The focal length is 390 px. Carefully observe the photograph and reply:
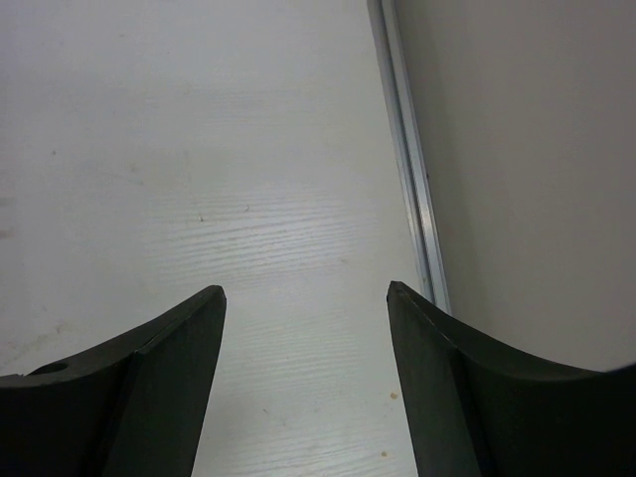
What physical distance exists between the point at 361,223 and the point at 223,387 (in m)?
0.17

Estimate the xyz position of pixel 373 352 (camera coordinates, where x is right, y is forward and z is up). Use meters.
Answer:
(0.044, 0.323, -0.091)

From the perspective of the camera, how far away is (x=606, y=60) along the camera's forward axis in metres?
0.23

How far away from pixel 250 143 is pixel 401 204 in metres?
0.14

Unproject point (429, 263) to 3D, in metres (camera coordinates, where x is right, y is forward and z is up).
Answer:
(0.103, 0.367, -0.021)

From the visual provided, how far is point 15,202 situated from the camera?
0.957 ft

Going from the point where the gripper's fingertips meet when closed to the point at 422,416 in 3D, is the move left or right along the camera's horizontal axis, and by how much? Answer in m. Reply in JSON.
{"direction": "right", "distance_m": 0.032}

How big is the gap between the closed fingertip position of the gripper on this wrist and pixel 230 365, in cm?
18.0

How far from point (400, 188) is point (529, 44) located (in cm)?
14.4

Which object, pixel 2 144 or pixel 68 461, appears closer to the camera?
pixel 68 461

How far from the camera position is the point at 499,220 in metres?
0.33

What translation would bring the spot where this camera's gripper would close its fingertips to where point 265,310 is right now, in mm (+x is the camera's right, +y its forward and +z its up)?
(-38, 164, -36)

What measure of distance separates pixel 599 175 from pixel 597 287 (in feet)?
0.23

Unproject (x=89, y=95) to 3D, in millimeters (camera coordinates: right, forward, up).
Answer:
(-188, 317, 119)

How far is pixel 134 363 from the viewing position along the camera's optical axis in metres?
0.08

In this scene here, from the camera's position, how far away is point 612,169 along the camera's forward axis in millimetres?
232

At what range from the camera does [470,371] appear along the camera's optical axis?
0.07 m

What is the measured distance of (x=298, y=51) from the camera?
0.36m

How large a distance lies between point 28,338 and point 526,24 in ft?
1.38

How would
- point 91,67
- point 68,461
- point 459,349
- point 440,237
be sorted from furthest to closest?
point 440,237 → point 91,67 → point 459,349 → point 68,461

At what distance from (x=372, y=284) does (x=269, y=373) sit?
0.361 feet

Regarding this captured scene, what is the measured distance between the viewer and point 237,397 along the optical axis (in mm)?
297

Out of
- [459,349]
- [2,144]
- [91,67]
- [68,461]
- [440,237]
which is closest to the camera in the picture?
[68,461]

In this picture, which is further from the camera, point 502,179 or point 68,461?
point 502,179

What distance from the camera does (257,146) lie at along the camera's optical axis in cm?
33.7

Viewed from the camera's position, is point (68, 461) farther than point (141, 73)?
No

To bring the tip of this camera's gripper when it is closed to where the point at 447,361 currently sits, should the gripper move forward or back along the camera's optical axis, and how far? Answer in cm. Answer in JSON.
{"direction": "back", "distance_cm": 6.9}
